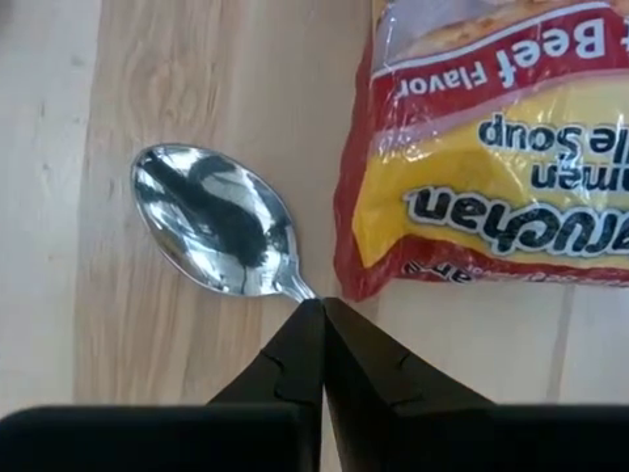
In the depth comparison of the point at x=628, y=138 and the point at x=326, y=78, the closer one is the point at x=628, y=138.
The depth of the point at x=599, y=281 is 13.6 centimeters.
The segment joining the point at x=364, y=308 and the point at x=628, y=138 has a length of 9.2 centimeters.
From where the picture was taken, the point at x=258, y=299 is about 14.8 centimeters away.
Seen from the camera, the point at x=364, y=308 lies at a depth of 15.7 centimeters.
The photo places the point at x=114, y=51 at a depth of 14.2 centimeters.
The depth at the point at x=507, y=261 is 12.8 centimeters.
A string stretched from the point at x=114, y=51 to the point at x=507, y=261 would measure 14.5 centimeters.
